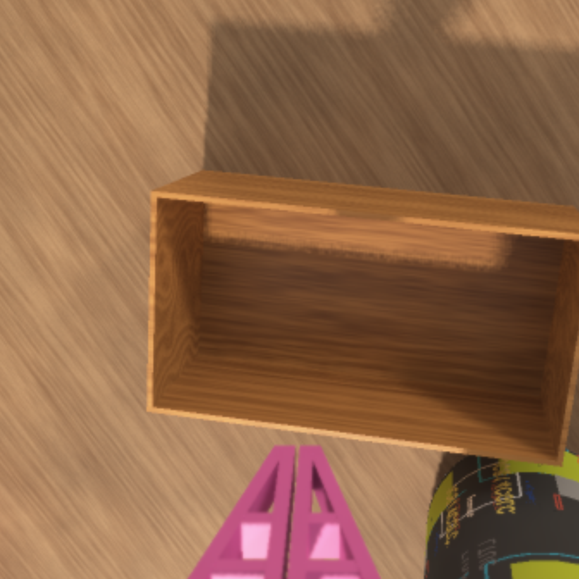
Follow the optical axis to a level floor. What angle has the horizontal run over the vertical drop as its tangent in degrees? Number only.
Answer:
19
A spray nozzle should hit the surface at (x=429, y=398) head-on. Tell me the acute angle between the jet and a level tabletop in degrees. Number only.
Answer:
0
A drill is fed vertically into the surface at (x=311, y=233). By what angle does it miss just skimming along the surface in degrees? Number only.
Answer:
90
